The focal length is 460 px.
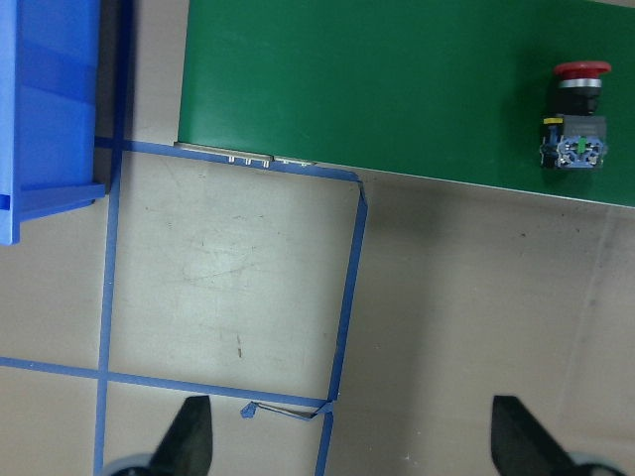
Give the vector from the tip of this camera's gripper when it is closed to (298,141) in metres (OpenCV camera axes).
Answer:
(-0.030, -0.136, 0.206)

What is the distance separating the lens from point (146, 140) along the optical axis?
1.435ft

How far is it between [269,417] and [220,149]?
290mm

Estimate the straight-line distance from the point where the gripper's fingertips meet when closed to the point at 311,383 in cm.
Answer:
33.5

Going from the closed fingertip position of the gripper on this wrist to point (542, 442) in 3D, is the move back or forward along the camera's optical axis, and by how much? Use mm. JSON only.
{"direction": "back", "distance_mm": 45}

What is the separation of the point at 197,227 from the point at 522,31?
12.95 inches

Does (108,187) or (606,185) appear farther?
(108,187)

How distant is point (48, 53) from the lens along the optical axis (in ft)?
1.118

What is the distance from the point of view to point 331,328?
471 mm

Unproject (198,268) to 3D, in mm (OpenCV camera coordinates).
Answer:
(-121, 28, 460)

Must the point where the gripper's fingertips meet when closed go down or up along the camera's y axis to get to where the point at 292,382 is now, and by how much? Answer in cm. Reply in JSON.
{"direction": "down", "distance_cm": 9.2}

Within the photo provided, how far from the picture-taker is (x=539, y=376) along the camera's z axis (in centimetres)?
48.1

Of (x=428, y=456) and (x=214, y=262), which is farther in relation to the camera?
(x=428, y=456)

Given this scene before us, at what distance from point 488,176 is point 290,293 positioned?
21.8 cm

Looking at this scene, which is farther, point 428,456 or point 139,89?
point 428,456

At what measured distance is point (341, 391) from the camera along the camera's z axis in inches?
19.05

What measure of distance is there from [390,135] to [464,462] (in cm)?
36.6

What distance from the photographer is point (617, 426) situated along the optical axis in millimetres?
492

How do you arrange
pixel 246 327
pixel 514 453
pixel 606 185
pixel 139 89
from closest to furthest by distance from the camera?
pixel 514 453 < pixel 606 185 < pixel 139 89 < pixel 246 327

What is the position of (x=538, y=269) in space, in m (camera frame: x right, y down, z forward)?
(0.218, 0.029, 0.460)

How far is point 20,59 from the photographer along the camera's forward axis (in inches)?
11.73

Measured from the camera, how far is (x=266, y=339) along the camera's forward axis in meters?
0.474

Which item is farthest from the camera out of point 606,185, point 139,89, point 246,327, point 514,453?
point 246,327

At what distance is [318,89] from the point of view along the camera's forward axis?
1.182ft

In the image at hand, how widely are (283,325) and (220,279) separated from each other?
0.260 feet

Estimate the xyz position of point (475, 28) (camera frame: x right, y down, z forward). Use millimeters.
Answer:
(120, -163, 353)

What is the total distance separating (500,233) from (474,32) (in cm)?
19.3
